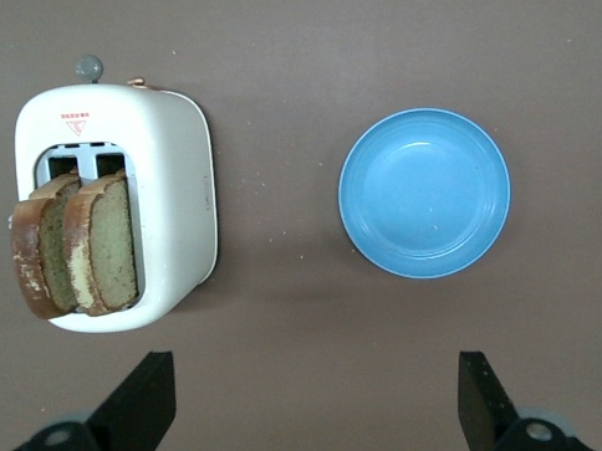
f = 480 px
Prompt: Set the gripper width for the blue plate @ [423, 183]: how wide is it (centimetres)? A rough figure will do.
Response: Somewhere near 20 centimetres.

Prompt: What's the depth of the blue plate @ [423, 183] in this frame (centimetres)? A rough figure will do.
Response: 57 centimetres, roughly.

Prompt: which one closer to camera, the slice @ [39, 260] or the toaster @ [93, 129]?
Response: That would be the slice.

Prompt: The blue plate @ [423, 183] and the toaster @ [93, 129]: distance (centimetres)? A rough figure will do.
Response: My estimate is 35 centimetres.

